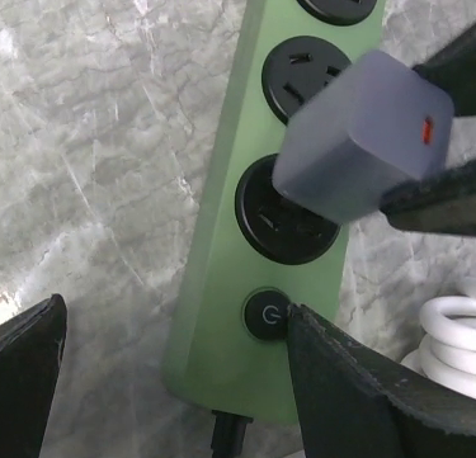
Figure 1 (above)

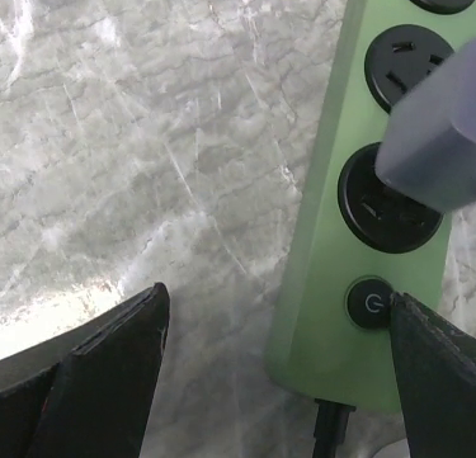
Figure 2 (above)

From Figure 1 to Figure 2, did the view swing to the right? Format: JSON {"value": "no"}
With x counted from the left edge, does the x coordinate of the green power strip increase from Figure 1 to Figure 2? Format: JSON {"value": "yes"}
